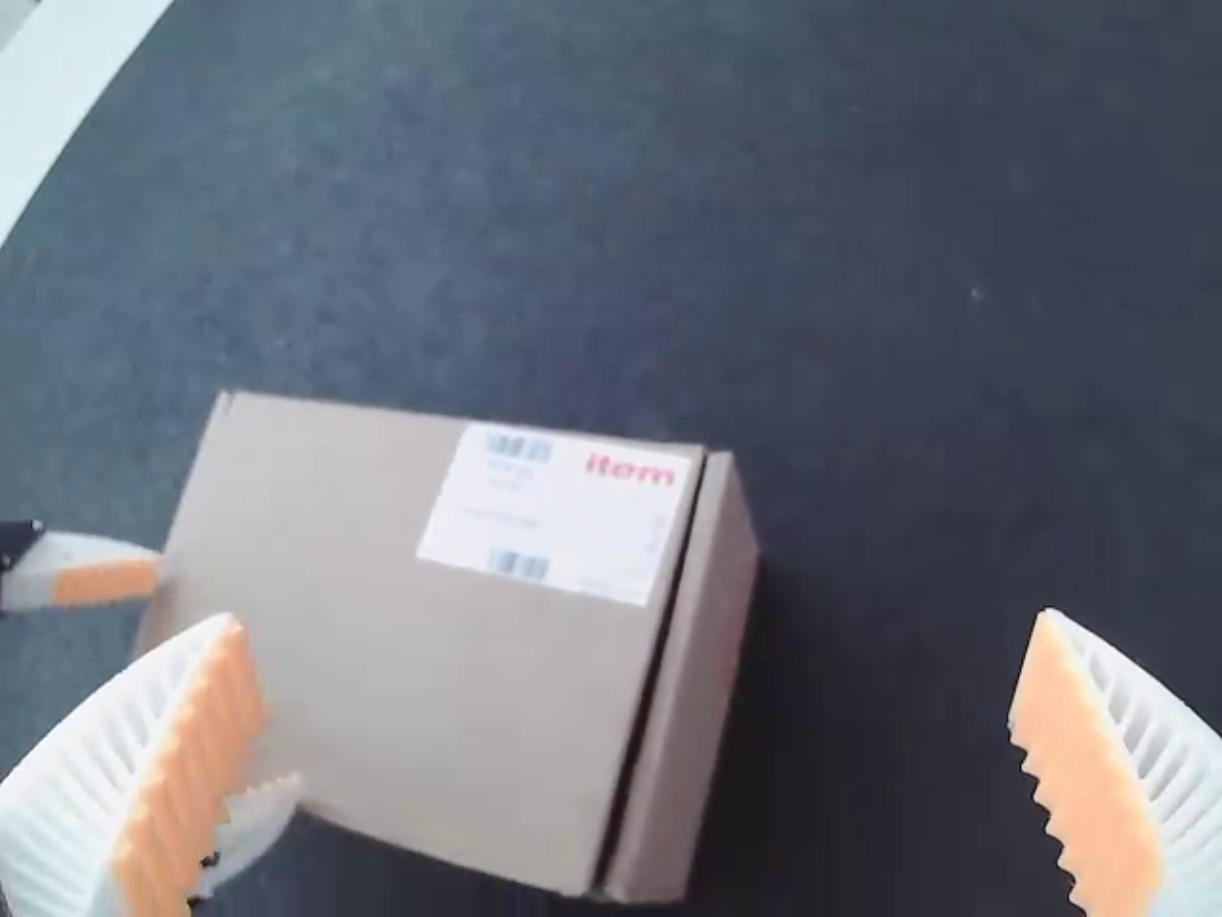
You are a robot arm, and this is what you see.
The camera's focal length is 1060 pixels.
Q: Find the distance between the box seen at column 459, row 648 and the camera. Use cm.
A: Approx. 28.3 cm.
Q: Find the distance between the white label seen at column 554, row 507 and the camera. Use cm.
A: Approx. 29.3 cm.
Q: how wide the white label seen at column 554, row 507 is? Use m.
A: Approx. 0.044 m.
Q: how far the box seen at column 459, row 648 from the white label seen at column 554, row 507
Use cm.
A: Approx. 4.7 cm.
